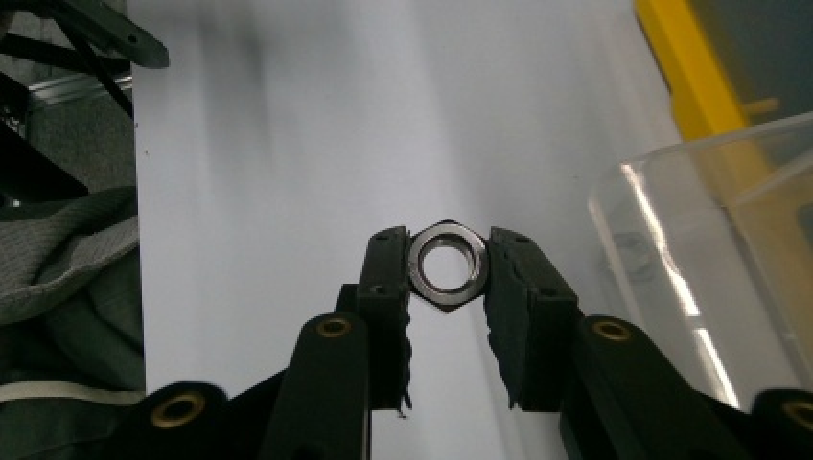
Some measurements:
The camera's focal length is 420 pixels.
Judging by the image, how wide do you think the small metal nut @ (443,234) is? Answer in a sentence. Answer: Width-wise, the small metal nut @ (443,234) comes in at 0.7 in.
